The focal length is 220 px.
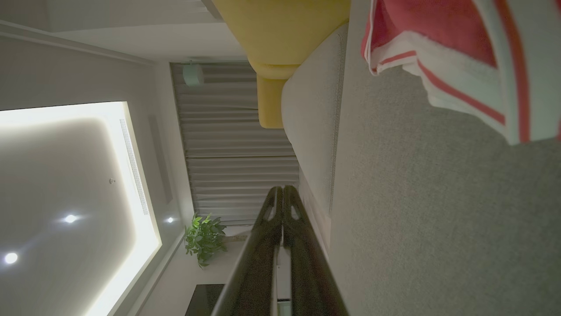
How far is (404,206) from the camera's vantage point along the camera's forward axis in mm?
193

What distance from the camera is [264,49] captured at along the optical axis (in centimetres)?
96.8

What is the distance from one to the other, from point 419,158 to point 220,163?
157.52 inches

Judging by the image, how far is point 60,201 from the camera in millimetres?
2005

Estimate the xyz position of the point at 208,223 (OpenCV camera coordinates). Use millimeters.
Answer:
(-1198, 787, 3592)

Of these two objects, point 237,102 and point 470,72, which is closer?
point 470,72

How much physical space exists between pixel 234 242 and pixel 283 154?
1803mm

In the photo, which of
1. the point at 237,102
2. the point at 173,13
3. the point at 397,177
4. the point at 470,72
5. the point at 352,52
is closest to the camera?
the point at 470,72

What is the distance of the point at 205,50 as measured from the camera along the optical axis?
2520 mm

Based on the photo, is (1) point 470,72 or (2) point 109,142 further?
(2) point 109,142

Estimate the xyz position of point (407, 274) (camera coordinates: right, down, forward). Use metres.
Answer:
(0.113, 0.088, 0.190)

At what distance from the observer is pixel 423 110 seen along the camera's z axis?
168mm

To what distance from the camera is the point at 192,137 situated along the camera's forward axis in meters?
3.796

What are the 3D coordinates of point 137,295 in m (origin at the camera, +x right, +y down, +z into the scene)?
(-1.976, 1.654, 2.920)

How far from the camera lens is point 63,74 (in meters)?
1.912

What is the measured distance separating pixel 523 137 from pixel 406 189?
0.372ft

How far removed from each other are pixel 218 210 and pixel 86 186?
7.439ft

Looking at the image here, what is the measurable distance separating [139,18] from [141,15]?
25mm

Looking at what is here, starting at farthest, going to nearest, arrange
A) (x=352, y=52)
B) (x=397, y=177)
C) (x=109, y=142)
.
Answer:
(x=109, y=142), (x=352, y=52), (x=397, y=177)

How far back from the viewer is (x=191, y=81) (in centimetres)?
299.1

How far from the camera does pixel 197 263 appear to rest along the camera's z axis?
3.506 m

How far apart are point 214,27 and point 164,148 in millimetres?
2666

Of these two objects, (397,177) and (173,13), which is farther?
(173,13)
